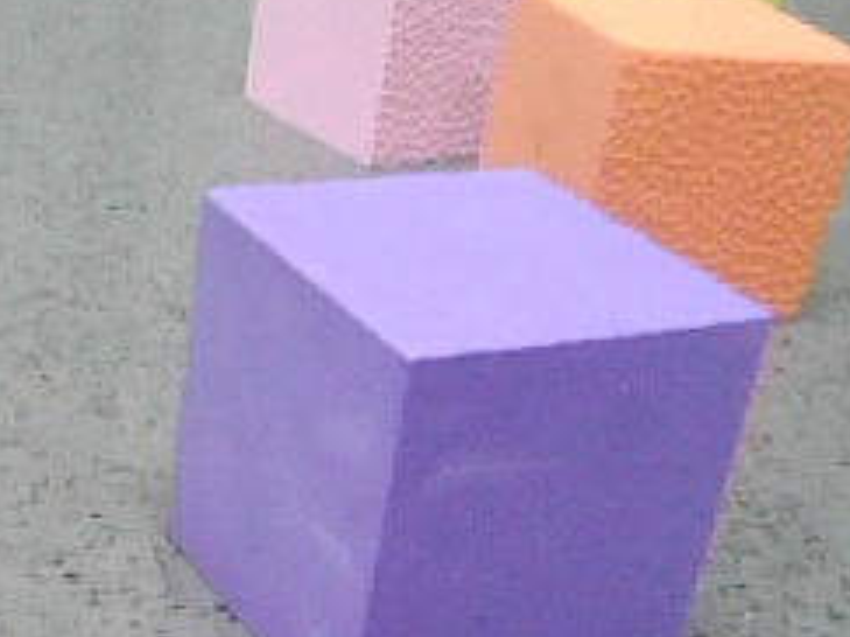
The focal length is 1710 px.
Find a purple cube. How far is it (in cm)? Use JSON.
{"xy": [459, 435], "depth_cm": 22.0}
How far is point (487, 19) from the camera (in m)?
0.459
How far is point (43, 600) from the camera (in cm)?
26.3
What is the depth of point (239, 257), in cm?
24.8
